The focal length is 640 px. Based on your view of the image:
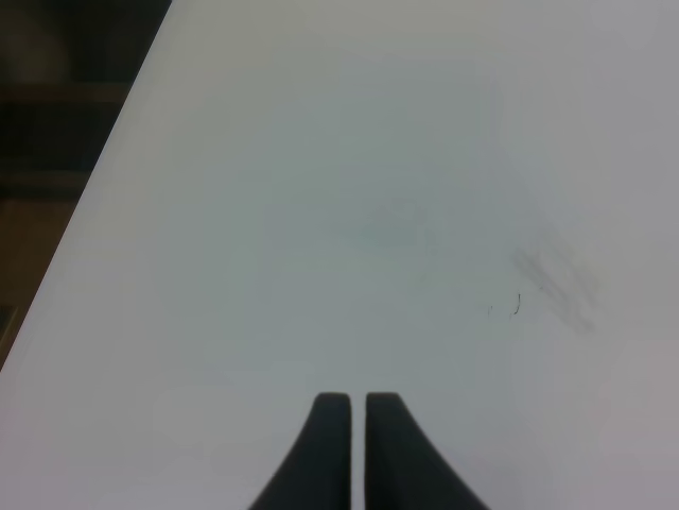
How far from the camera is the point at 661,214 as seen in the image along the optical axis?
38.5cm

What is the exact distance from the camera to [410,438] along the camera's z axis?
10.1cm

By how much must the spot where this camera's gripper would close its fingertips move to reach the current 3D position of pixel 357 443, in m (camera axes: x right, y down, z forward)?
(-0.001, 0.000, -0.018)

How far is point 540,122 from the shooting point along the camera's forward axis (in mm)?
430

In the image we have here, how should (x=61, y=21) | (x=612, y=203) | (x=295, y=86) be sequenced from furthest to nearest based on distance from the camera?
(x=61, y=21), (x=295, y=86), (x=612, y=203)

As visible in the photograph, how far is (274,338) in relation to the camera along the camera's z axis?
373 mm

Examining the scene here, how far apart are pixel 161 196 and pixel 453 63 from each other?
0.228 metres

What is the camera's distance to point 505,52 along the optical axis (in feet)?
1.533

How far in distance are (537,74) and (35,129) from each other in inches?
51.07

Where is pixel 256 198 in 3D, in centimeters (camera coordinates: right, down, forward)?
(-5.9, -4.0, 42.7)

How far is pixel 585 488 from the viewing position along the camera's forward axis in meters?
0.313

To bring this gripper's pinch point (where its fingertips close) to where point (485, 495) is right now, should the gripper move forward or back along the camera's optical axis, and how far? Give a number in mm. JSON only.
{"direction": "forward", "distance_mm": 194}

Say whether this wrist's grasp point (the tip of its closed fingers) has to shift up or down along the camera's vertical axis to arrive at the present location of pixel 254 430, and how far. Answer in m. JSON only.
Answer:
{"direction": "down", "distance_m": 0.062}

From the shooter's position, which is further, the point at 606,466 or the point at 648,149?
the point at 648,149

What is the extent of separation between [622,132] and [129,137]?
1.111 feet

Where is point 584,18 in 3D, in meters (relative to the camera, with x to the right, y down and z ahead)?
(0.175, -0.175, 0.475)

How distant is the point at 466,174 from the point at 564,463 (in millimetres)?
184

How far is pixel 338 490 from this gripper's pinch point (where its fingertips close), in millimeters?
39

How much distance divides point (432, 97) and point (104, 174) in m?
0.237

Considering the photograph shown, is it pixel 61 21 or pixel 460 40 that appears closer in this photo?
pixel 460 40

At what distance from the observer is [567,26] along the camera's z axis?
473 millimetres

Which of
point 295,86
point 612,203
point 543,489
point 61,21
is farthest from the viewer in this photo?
point 61,21

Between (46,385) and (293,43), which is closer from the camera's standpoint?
(46,385)

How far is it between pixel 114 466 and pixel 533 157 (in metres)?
0.309

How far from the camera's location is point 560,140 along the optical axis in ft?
1.379

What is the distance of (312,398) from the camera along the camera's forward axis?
0.351 m

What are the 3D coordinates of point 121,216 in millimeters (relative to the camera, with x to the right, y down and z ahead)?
(-150, -28, 434)
